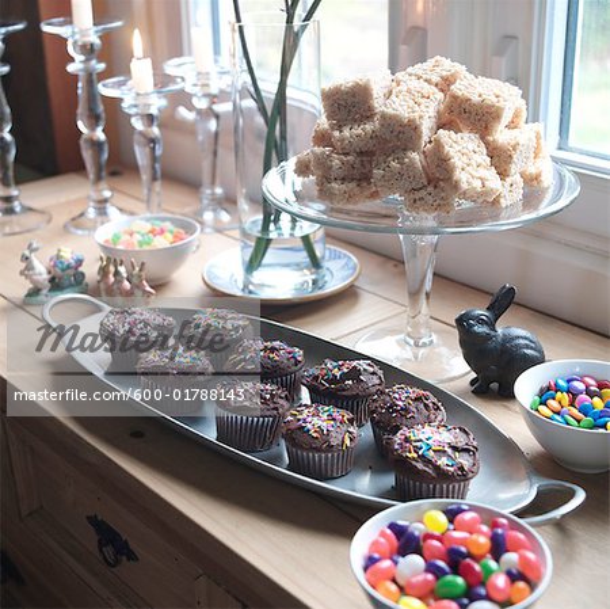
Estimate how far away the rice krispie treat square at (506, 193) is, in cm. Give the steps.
Opposite edges: (508, 177), (508, 206)
Physical size ≈ 3.1 cm
Size in pixels = 206 - 177 = 29 px
Focal length ≈ 1020 px
Distance = focal length · physical size / size in pixels = 1020 · 3.1 / 29 = 109.0 cm
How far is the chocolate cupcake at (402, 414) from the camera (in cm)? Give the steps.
Opposite edges: (374, 441), (441, 403)
Physical size ≈ 7.7 cm
Size in pixels = √((441 - 374)² + (441 - 403)²) = 77 px
Distance = focal length · physical size / size in pixels = 1020 · 7.7 / 77 = 102.0 cm
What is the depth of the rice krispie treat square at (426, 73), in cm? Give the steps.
Opposite edges: (393, 82), (467, 72)
Physical size ≈ 8.3 cm
Size in pixels = √((467 - 393)² + (82 - 72)²) = 75 px
Distance = focal length · physical size / size in pixels = 1020 · 8.3 / 75 = 112.9 cm
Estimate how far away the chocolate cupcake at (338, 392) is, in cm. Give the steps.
Opposite edges: (303, 375), (368, 409)
Physical size ≈ 7.8 cm
Size in pixels = √((368 - 303)² + (409 - 375)²) = 73 px
Distance = focal length · physical size / size in pixels = 1020 · 7.8 / 73 = 109.0 cm
